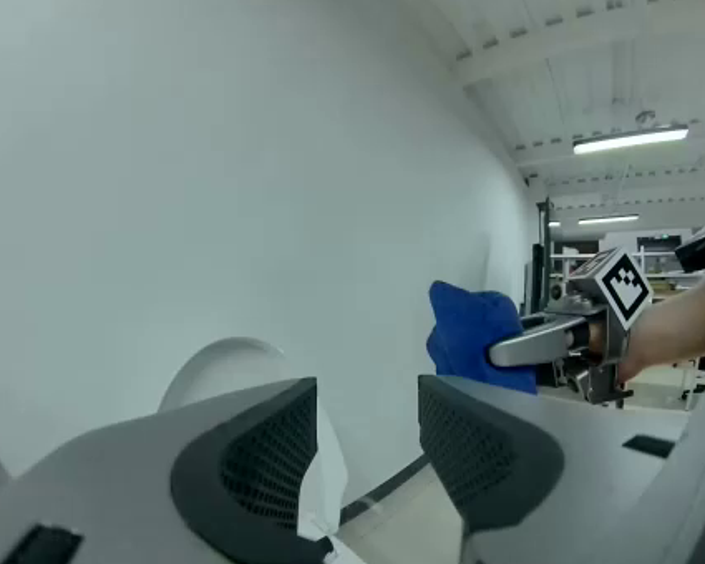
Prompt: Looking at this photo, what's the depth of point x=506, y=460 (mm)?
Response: 63 mm

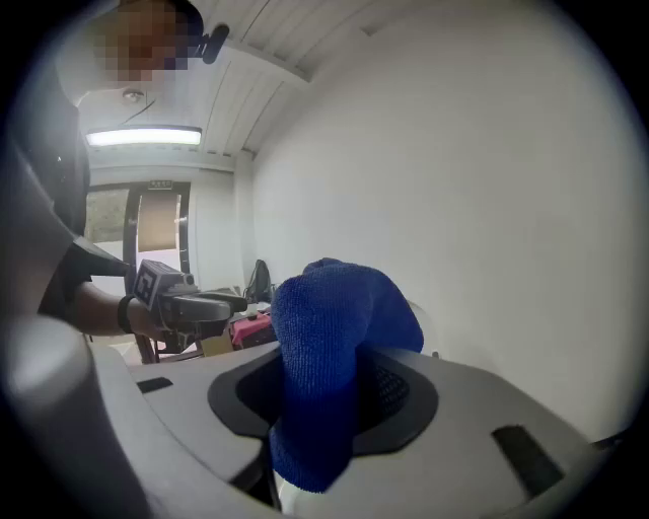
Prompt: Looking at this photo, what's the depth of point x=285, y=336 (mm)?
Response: 78 mm

